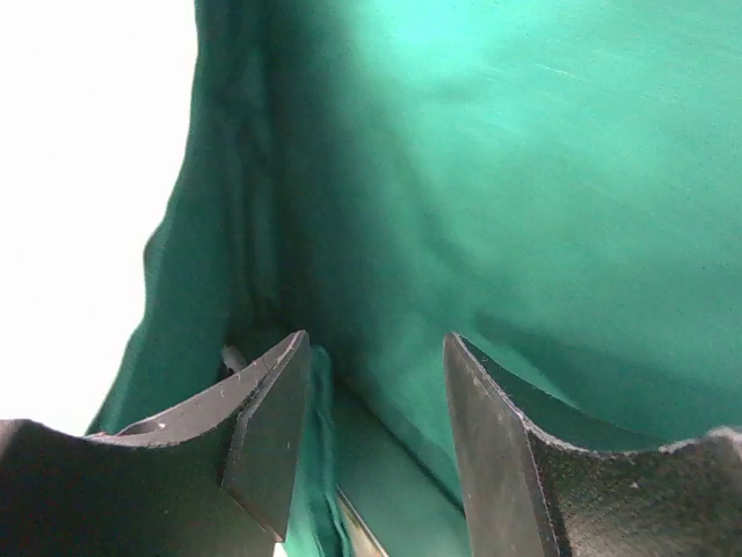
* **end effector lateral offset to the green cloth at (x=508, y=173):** right by 4 cm
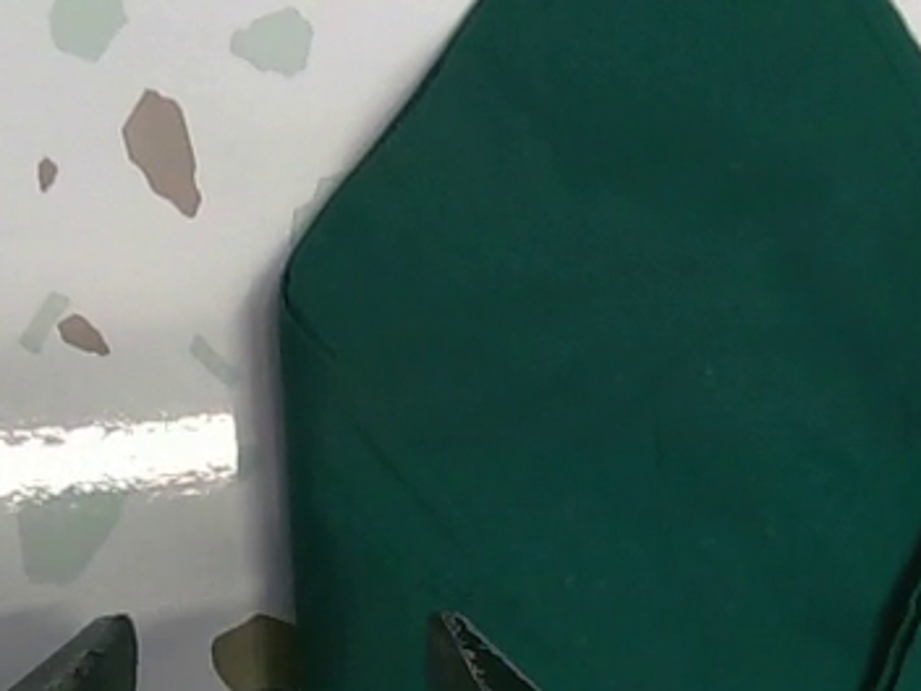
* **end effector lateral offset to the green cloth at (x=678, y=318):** right by 8 cm
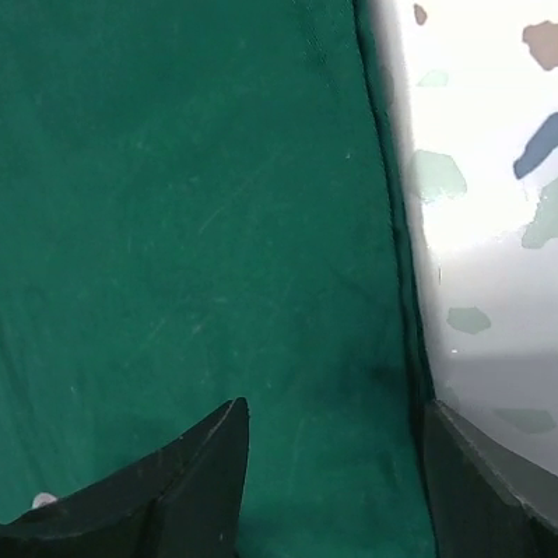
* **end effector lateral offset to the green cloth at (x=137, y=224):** left by 8 cm
